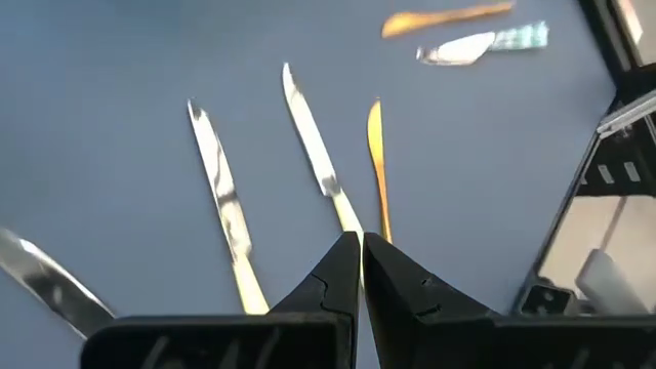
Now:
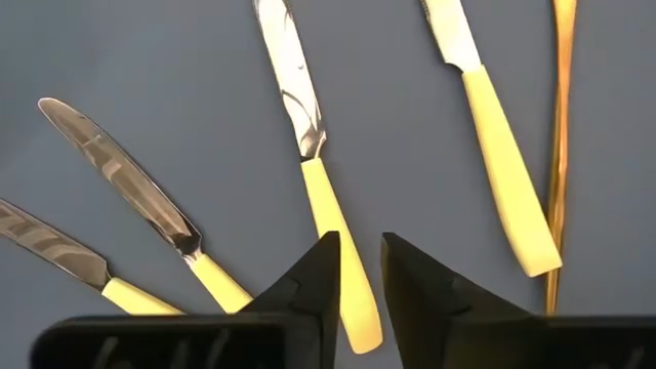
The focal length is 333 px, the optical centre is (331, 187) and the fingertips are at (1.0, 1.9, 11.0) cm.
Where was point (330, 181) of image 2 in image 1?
[255, 276]
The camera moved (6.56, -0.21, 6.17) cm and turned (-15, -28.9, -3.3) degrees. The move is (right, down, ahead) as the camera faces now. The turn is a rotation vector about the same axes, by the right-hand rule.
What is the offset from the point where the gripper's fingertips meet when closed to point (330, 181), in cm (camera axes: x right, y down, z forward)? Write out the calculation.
In image 1: (255, 276)
Lens distortion: small
Without the rotation = (255, 276) rotated by (15, 28.9, 3.3) degrees = (425, 186)
Disparity in x = 425 − 330 = 95 px
Pixels from centre = 425 − 331 = 94 px
Depth = (focal length × move right − pixels from centre × move ahead) / disparity = (333 × 6.56 − 94 × 6.17) / 95 = (2184.48 − 579.98) / 95 = 1604.5 / 95 = 16.9 cm
Right of the camera = (x − centre x) × depth / focal length = (330 − 331) × 16.9 / 333 = -0.1 cm
Down from the camera = (y − centre y) × depth / focal length = (181 − 187) × 16.9 / 333 = -0.3 cm
From the fingertips = (right, down, depth) − fingertips = (-0.1, -0.3, 16.9) − (1.0, 1.9, 11.0) = (-1.1, -2.2, 5.9) cm
Would the fingertips close on that exact spot? no
